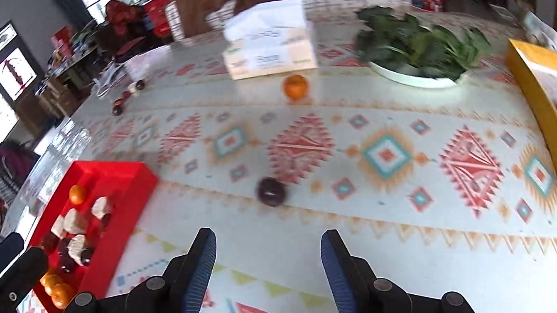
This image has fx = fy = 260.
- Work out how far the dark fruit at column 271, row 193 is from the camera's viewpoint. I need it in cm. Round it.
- 22 cm
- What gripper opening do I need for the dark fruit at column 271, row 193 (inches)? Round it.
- 1 in
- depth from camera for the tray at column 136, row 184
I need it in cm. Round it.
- 27 cm
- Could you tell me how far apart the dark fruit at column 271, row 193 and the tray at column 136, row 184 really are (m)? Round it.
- 0.17 m
